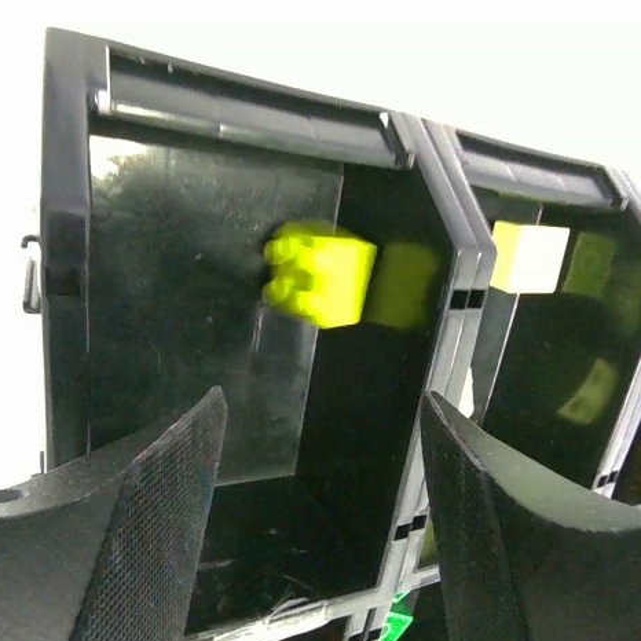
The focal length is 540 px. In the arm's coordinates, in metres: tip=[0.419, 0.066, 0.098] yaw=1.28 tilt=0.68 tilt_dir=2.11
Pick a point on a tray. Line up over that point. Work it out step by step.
Tray: at (69, 275)
Going straight down, the gripper lands at: (229, 305)
Error right in the picture ≈ -0.056 m
Error up in the picture ≈ 0.041 m
Picture right, in the arm's axes = (cos(yaw), sin(yaw)) = (cos(1.28), sin(1.28)) = (0.287, 0.958)
Picture up, in the arm's axes = (-sin(yaw), cos(yaw)) = (-0.958, 0.287)
Move = error right × picture right + error up × picture up = -0.056 × (0.287, 0.958) + 0.041 × (-0.958, 0.287) = (-0.055, -0.042) m
Target = tip + move = (0.419, 0.066) + (-0.055, -0.042) = (0.364, 0.024) m
Length of the move = √((-0.055)² + (-0.042)²) = 0.069 m
Already lined up (within 0.02 m)? 0.069 ≥ 0.02, so no
